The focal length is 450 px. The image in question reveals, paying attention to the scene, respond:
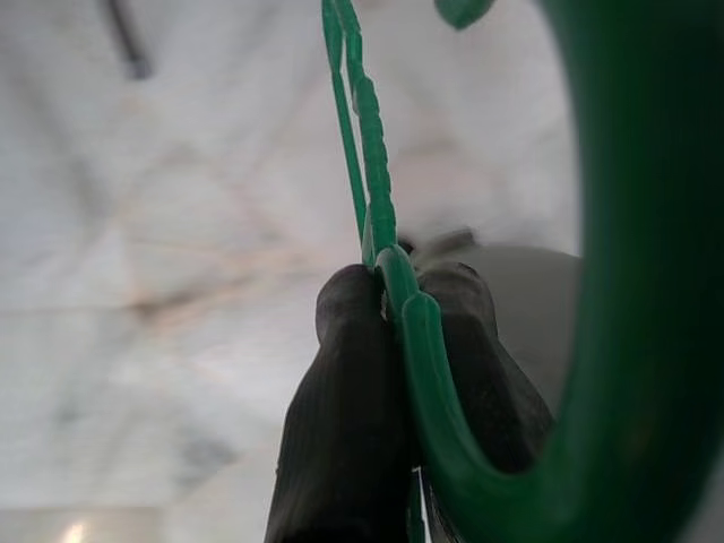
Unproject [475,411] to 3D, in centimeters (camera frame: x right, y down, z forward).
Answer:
(1.6, 1.9, 6.3)

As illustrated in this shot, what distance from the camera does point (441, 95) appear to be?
563mm

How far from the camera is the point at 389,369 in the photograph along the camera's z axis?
65 millimetres

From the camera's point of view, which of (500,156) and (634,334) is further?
(500,156)

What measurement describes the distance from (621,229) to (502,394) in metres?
0.038

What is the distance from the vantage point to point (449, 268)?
0.093m

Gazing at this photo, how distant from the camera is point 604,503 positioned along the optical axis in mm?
55

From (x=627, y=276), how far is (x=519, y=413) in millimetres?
30

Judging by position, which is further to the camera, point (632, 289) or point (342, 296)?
point (342, 296)

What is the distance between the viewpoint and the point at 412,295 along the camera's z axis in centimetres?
7.4

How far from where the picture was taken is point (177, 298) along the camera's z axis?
0.636 metres

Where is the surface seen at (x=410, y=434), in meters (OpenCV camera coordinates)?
(0.006, 0.022, 0.061)

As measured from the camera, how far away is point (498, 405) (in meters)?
0.062

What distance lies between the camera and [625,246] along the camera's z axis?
7.6 cm

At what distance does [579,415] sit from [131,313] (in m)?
0.690

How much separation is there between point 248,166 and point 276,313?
0.200 metres
